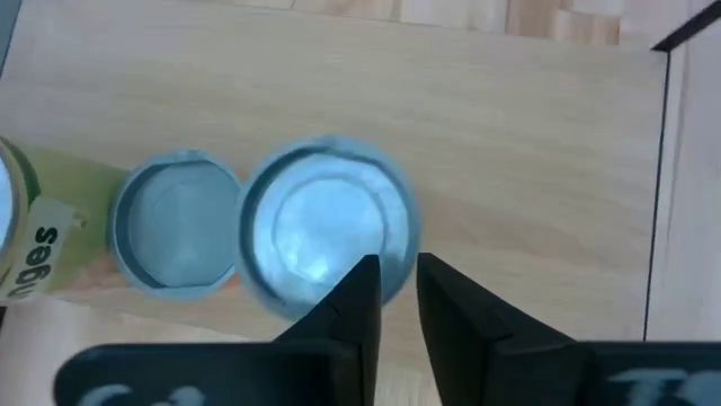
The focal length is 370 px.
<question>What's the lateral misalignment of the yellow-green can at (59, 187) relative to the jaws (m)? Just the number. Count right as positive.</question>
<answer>-0.126</answer>
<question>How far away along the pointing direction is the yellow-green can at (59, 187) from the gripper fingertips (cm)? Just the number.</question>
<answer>3.4</answer>
